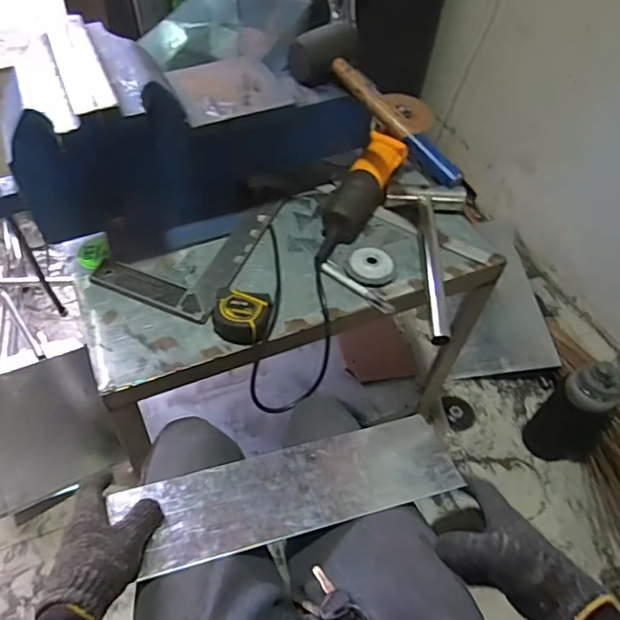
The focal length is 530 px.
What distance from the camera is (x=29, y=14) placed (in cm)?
189.0

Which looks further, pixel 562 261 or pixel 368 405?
pixel 562 261

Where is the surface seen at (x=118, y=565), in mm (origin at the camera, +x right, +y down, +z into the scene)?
(-174, 232, 458)

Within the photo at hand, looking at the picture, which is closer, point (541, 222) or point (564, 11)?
point (564, 11)

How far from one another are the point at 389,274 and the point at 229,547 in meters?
0.429

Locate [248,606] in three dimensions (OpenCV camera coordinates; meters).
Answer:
(-0.058, 0.276, 0.484)

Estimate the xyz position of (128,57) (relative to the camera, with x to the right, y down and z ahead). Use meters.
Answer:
(-0.230, -0.317, 0.640)

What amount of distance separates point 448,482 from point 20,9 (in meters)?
2.289

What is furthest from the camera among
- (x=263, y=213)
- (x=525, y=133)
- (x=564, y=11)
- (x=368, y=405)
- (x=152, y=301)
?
(x=525, y=133)

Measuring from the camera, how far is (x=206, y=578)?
0.488 meters

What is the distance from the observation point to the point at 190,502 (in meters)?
0.547

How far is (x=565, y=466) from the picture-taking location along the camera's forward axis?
1.169m

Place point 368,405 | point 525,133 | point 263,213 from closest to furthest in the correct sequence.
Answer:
point 263,213 < point 368,405 < point 525,133

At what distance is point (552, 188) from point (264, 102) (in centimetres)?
107.5

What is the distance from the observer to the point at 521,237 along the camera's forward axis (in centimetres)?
164.0

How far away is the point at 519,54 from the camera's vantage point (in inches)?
55.48

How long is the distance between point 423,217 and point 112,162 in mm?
472

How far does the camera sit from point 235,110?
2.295 feet

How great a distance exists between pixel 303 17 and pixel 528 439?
992 millimetres

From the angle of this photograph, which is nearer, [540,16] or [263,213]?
[263,213]

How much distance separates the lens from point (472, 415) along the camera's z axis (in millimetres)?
1260

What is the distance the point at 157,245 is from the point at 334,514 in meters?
0.462

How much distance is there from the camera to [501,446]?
1.214 m
